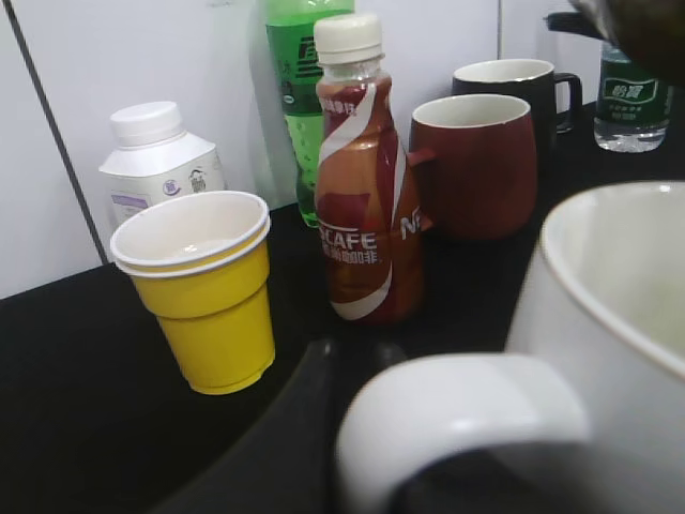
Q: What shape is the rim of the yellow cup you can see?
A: The rim of the yellow cup is round.
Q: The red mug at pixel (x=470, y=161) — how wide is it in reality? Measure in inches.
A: around 3.1 in
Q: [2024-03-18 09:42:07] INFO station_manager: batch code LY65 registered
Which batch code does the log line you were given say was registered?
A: The registered batch code is LY65.
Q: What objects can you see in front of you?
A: Several bottles, some mugs and yellow cups.
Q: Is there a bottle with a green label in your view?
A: Yes, there is.
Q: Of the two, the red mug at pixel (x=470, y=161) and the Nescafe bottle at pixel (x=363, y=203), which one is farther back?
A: the red mug
